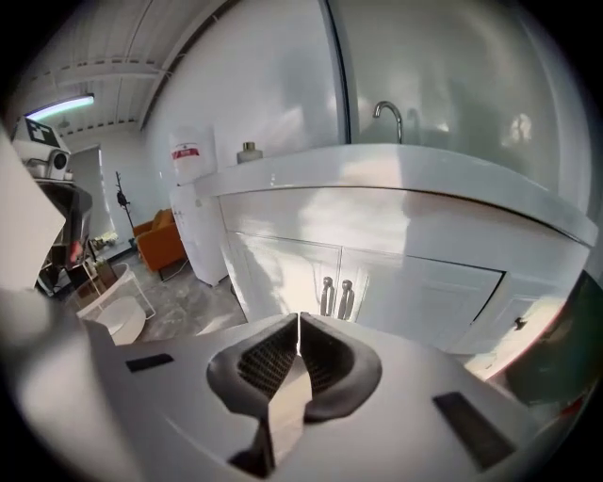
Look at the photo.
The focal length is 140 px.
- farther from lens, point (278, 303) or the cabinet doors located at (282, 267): point (278, 303)
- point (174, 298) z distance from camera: 90.1 centimetres
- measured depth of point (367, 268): 21.2 centimetres
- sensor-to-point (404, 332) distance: 22.1 centimetres
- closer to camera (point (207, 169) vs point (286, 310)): point (286, 310)
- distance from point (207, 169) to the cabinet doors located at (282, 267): 109.7 centimetres
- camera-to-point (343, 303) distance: 25.8 centimetres
